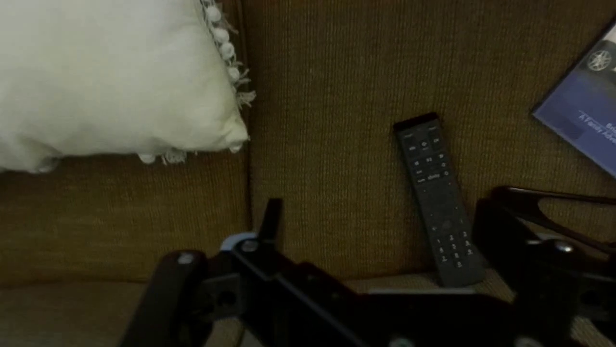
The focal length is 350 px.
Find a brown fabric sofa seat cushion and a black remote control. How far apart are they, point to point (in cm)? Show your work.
Brown fabric sofa seat cushion: pixel (332, 121), depth ≈ 38.0 cm
Black remote control: pixel (435, 197), depth ≈ 35.9 cm
Gap across the image ≈ 13.1 cm
Depth gap = 38.0 - 35.9 = 2.1 cm
Total distance = √(gap across the image² + depth gap²) = √(13.1² + 2.1²) = 13.3 cm
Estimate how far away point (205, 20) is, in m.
0.319
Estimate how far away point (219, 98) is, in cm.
31.3
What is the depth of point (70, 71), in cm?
26.6
